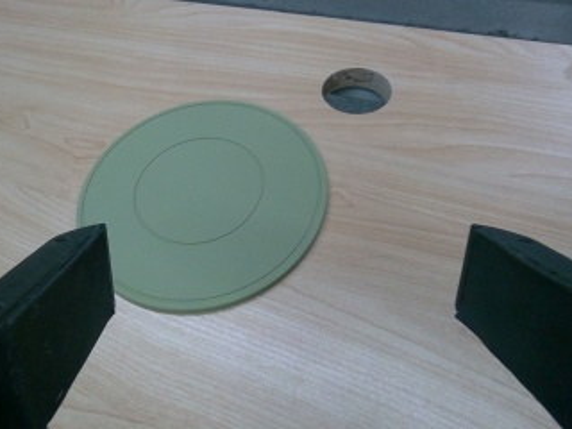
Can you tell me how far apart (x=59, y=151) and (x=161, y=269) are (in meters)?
0.14

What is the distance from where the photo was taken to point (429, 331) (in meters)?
0.20

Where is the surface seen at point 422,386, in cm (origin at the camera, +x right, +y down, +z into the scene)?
(6.2, 7.9, 18.3)

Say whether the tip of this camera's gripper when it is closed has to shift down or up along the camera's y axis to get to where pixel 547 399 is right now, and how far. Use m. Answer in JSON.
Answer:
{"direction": "down", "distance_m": 0.028}

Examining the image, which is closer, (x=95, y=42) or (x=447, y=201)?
(x=447, y=201)

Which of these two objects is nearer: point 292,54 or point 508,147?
point 508,147

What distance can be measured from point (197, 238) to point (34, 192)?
0.13m

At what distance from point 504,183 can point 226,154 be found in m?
0.17

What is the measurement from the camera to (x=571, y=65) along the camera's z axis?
292mm

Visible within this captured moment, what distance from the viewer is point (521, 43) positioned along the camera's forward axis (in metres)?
0.31

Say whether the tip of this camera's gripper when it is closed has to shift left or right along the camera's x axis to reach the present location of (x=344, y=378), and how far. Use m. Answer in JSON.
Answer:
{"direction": "right", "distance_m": 0.028}

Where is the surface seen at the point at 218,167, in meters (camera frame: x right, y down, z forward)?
(-0.044, -0.031, 0.253)

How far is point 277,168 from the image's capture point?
249mm

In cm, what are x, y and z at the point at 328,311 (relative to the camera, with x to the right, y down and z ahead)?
(2.1, 5.0, 20.3)

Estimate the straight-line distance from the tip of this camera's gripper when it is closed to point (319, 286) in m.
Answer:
0.10

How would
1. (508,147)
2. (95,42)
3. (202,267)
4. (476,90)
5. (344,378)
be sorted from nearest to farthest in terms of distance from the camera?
(344,378) → (202,267) → (508,147) → (476,90) → (95,42)

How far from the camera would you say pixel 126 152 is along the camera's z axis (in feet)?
0.87

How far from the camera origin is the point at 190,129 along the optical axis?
272mm

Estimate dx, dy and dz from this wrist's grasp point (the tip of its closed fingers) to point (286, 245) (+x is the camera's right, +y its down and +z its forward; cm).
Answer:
(0.1, 1.1, 10.8)

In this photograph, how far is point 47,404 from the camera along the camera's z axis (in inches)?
2.48

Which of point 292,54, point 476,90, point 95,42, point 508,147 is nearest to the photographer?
point 508,147

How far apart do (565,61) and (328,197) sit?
20.7 centimetres

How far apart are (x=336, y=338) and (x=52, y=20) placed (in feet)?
1.32

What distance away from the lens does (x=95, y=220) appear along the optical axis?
23.7 centimetres

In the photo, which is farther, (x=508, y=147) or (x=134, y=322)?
(x=508, y=147)

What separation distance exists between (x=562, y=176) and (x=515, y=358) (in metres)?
0.20

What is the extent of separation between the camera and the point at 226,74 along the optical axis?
12.07 inches
